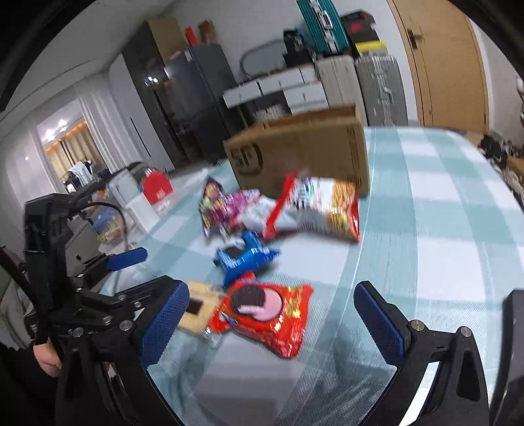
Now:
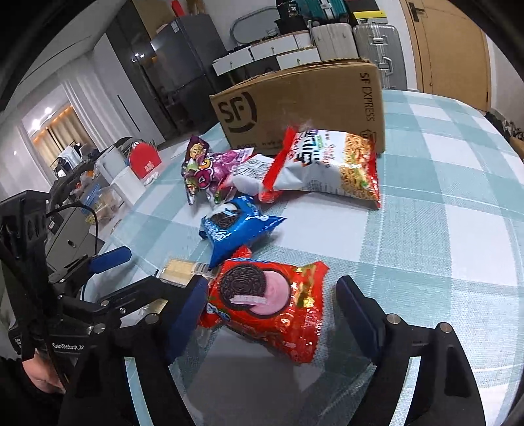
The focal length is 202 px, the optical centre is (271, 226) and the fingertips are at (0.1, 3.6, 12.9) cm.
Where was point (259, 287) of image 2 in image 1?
[260, 300]
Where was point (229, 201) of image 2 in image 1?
[238, 236]
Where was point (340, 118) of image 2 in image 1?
[331, 166]
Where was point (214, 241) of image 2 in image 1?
[227, 267]
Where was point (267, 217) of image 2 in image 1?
[268, 251]
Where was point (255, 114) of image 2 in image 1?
[262, 161]
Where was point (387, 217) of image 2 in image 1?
[364, 250]
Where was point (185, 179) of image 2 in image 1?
[201, 214]
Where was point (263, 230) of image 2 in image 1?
[265, 261]
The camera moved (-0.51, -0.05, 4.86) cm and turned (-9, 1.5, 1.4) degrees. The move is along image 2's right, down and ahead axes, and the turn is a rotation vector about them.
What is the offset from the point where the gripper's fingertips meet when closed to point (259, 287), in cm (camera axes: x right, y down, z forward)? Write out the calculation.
In image 1: (260, 300)
Lens distortion: too large to triangulate
Depth ~ 11.3 cm
Right of the camera = (x - centre x) * depth / focal length = (259 - 271) * 11.3 / 202 = -0.7 cm
Down from the camera = (y - centre y) * depth / focal length = (287 - 226) * 11.3 / 202 = 3.4 cm
From the fingertips = (right, down, depth) - fingertips = (-0.7, 3.4, 11.3) - (0.1, 3.6, 12.9) = (-0.8, -0.2, -1.6) cm
Between the fingers? yes
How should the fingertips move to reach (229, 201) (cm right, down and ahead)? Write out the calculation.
In image 1: (238, 236)
Lens distortion: small
With the camera's turn undone = (238, 236) rotated by (9, -1.5, -1.4) degrees = (232, 205)
Disparity in y = 205 - 201 = 4 px, too small to triangulate
Depth ~ 18.5 cm
Right of the camera = (x - centre x) * depth / focal length = (229 - 271) * 18.5 / 202 = -3.8 cm
Down from the camera = (y - centre y) * depth / focal length = (201 - 226) * 18.5 / 202 = -2.3 cm
From the fingertips = (right, down, depth) - fingertips = (-3.8, -2.3, 18.5) - (0.1, 3.6, 12.9) = (-3.9, -5.9, 5.6) cm
Between the fingers? no
